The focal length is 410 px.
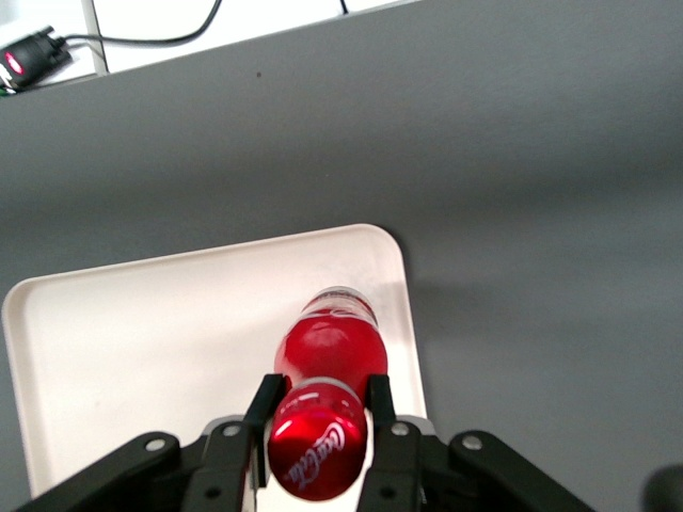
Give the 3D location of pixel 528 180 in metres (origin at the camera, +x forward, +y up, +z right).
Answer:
(0.343, 0.064, 0.153)

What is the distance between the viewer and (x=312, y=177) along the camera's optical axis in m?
0.355

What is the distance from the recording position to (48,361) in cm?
37.7

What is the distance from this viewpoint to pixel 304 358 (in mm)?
150

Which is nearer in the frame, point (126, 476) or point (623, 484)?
point (126, 476)

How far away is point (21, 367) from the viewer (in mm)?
376

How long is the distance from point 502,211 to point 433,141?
8.3 centimetres

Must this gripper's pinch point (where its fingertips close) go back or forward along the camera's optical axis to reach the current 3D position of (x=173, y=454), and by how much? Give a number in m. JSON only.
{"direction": "back", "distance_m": 0.051}

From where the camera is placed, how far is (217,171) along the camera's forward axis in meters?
0.361

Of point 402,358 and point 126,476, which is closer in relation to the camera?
point 126,476

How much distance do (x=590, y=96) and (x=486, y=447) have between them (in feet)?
1.123

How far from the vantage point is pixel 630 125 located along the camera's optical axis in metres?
0.336

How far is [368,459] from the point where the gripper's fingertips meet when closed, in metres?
0.039

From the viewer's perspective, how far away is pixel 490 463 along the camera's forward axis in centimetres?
9.3

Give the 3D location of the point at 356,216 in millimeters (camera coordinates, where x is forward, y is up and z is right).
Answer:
(354, 35, 9)

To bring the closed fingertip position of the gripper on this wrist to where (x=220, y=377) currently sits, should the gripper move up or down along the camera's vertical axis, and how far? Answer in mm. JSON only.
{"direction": "down", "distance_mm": 54}

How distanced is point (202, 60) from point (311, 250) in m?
0.192

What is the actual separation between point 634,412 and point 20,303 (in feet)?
1.808

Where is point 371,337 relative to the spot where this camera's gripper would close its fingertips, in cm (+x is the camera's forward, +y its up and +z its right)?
(1.4, 2.0, 2.0)

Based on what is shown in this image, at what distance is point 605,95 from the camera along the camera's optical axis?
0.336 meters

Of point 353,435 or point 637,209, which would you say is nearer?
point 353,435

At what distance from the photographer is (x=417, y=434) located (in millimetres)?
105

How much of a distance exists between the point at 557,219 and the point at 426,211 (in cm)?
10.9

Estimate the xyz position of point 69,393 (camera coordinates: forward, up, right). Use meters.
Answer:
(0.376, -0.126, -0.256)

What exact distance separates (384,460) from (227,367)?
0.976 ft
